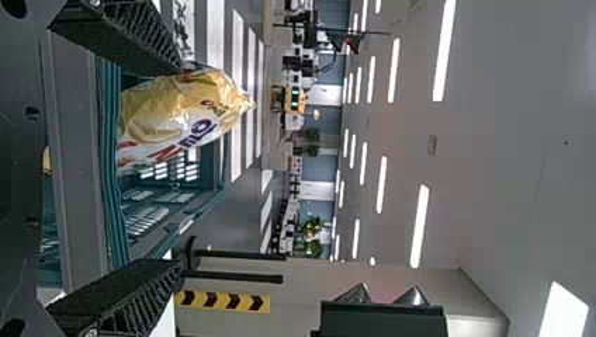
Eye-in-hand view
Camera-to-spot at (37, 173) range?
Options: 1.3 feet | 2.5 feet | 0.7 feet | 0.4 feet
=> 0.4 feet
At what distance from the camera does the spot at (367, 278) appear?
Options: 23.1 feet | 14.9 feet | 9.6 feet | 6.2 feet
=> 9.6 feet
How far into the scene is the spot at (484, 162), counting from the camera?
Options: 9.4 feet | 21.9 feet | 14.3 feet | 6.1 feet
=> 9.4 feet
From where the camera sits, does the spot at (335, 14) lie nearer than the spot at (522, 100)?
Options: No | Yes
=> No
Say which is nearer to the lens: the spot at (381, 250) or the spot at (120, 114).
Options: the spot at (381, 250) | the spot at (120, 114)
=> the spot at (120, 114)
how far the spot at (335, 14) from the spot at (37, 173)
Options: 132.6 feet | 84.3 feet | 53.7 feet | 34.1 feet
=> 34.1 feet
